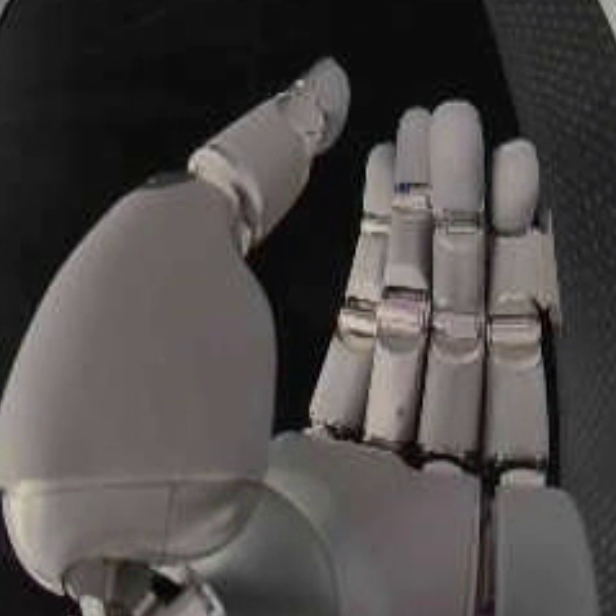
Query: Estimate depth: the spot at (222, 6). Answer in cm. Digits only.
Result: 67.2
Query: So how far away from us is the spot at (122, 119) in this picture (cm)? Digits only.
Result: 69.2
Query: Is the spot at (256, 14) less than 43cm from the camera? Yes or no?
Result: no
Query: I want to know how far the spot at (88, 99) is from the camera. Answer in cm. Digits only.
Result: 71.9
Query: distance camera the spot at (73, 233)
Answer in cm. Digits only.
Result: 68.7
